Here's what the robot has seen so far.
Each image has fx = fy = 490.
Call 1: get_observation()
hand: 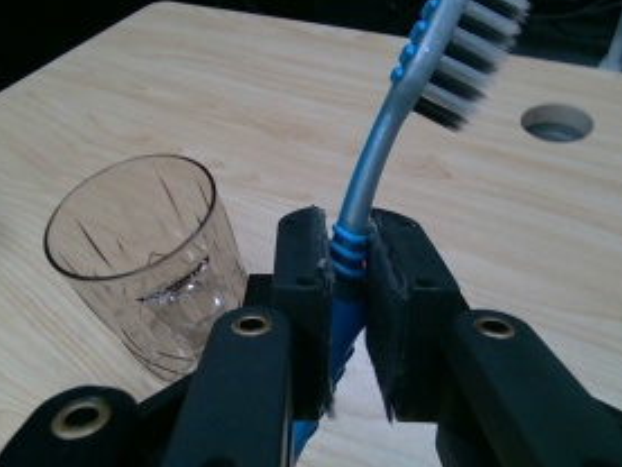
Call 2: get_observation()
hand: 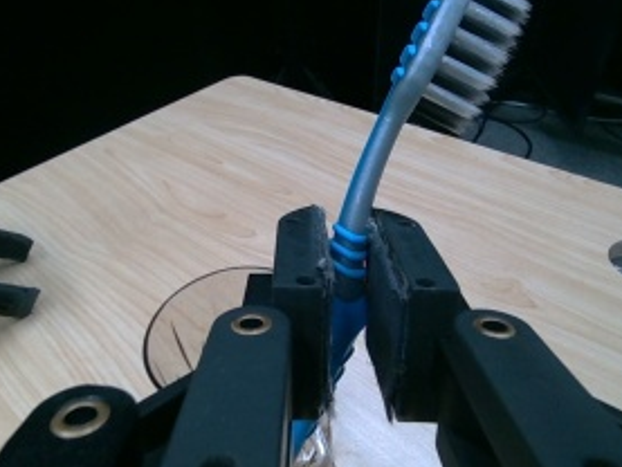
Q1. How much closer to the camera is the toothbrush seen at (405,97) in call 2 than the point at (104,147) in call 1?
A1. 34.2 cm

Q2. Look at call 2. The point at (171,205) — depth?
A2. 46.0 cm

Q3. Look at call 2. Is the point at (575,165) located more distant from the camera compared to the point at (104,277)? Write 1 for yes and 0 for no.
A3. 1

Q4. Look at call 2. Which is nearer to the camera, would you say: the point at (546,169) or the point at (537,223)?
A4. The point at (537,223)

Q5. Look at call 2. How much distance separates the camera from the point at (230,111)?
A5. 61.0 cm

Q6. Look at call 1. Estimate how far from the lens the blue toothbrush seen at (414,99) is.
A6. 9.4 cm

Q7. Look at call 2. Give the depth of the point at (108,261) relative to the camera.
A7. 40.4 cm

